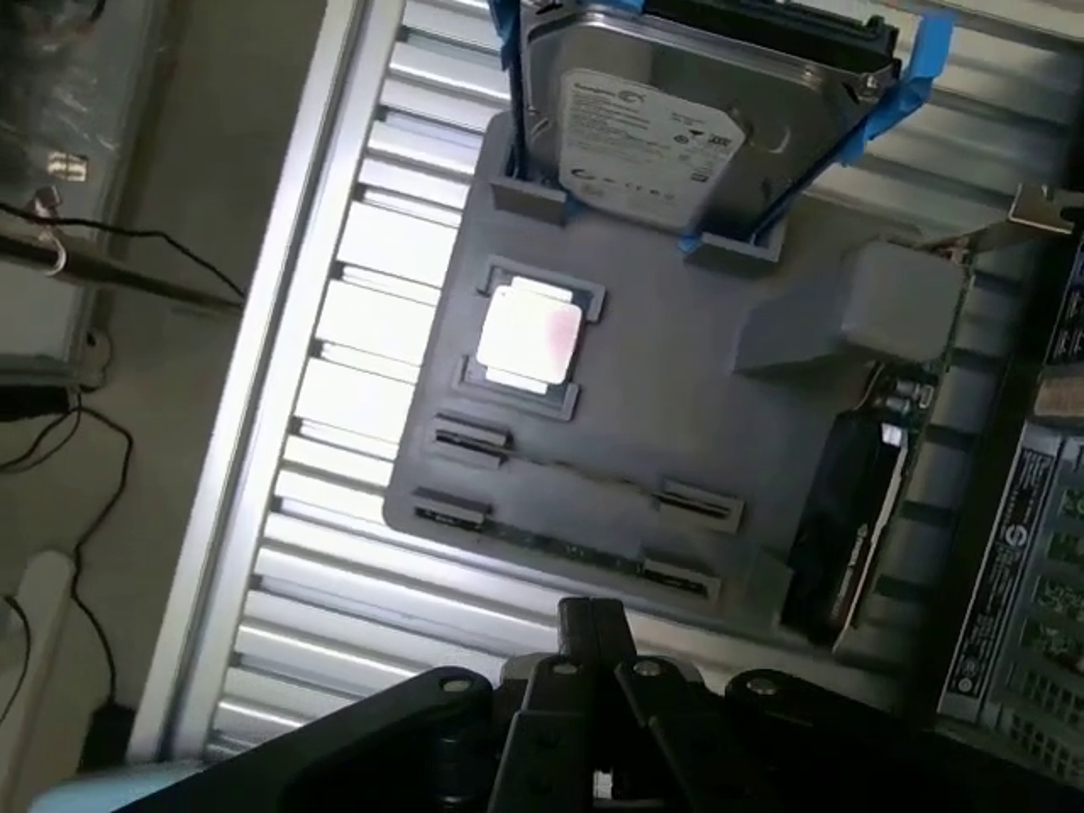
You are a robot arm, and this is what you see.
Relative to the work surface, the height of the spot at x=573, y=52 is 14 cm.
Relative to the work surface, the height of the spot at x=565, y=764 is 25 cm.
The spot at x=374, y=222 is 0 cm above the work surface.
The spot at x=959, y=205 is 0 cm above the work surface.
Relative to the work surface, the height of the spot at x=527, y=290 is 2 cm.
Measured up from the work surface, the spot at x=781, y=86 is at 15 cm.
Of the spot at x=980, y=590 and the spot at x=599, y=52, the spot at x=980, y=590 is lower.
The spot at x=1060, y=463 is 2 cm above the work surface.
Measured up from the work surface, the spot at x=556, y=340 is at 2 cm.
